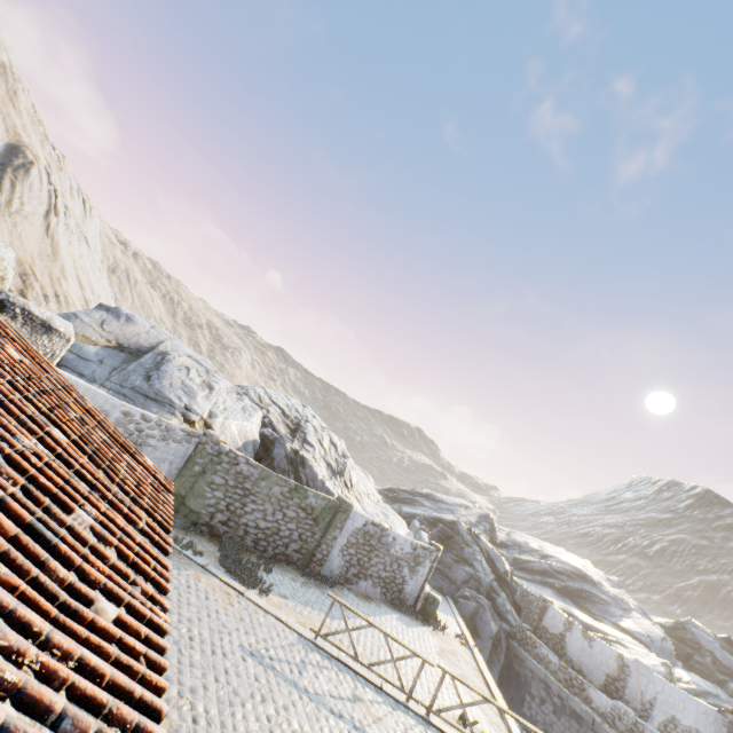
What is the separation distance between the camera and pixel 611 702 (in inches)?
681

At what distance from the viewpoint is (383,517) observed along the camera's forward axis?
24797mm

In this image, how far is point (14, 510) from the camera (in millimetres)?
2412

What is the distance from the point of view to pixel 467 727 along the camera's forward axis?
34.0 ft

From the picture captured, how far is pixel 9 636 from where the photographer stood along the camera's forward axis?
1.72 metres

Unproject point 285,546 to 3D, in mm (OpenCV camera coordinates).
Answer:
(-3239, 7237, 14703)

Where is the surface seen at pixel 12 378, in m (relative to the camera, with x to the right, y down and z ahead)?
(-3.75, 0.13, 3.88)

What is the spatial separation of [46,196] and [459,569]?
4478cm

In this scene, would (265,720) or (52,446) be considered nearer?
(52,446)

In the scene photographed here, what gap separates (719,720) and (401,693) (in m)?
19.8

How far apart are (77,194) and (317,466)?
69.3 meters

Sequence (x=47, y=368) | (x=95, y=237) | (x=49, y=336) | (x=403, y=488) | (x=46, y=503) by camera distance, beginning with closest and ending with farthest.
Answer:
1. (x=46, y=503)
2. (x=47, y=368)
3. (x=49, y=336)
4. (x=403, y=488)
5. (x=95, y=237)

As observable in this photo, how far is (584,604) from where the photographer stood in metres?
30.6

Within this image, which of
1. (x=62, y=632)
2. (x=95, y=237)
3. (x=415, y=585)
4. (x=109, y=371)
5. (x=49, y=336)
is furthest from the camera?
(x=95, y=237)

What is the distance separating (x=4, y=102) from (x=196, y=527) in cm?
4402

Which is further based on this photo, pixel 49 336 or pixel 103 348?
pixel 103 348

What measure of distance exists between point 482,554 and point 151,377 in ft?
82.2

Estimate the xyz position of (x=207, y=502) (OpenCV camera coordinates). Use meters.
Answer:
(-5.77, 4.94, 13.33)

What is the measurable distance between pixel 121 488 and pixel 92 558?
167 centimetres

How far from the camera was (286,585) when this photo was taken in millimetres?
12883

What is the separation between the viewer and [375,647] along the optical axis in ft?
39.3

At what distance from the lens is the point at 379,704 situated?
920 cm

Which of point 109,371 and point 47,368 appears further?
point 109,371
